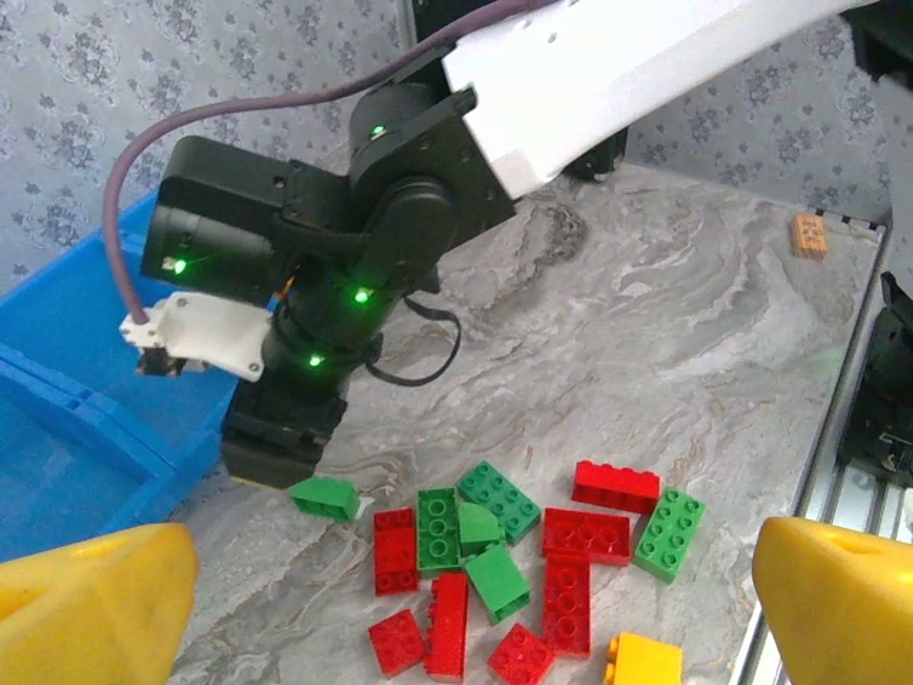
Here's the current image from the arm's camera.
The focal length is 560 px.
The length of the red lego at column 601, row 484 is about 6.3 cm.
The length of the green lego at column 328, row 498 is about 5.5 cm.
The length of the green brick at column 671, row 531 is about 6.6 cm.
